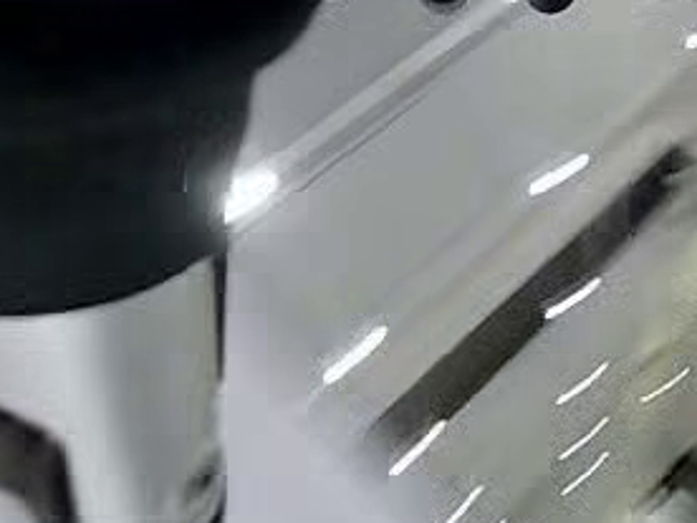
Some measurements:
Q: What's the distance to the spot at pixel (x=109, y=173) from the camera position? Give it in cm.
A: approx. 6.4 cm
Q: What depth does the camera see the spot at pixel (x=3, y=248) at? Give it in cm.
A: approx. 6.6 cm
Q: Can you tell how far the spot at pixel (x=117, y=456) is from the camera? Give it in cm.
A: approx. 8.5 cm
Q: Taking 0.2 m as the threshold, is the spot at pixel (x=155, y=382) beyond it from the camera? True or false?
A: false
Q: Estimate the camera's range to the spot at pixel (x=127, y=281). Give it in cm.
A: approx. 7.0 cm
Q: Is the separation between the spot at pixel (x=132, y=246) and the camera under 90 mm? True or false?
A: true
